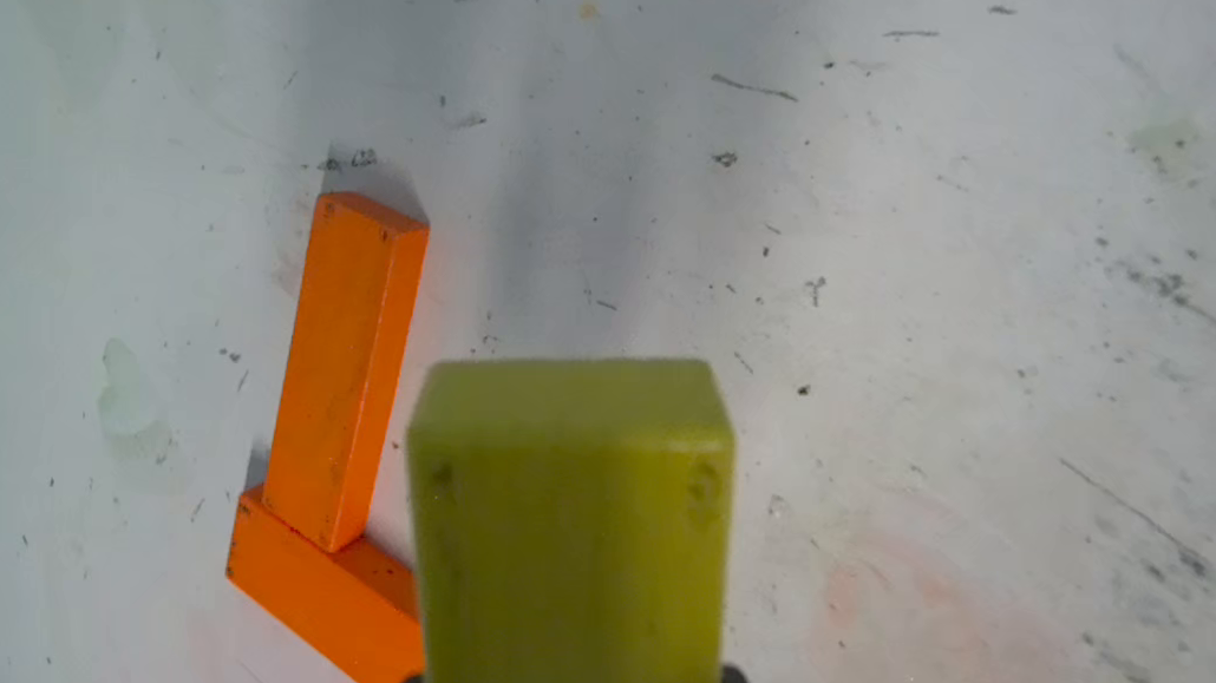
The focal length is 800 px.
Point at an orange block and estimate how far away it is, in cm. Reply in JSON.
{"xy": [345, 597], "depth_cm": 22.3}
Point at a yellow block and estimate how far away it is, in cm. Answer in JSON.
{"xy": [573, 465], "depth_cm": 7.0}
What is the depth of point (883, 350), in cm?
16.3
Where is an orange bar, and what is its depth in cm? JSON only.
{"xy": [368, 243], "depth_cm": 20.6}
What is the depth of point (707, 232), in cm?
17.8
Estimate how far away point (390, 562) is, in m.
0.229
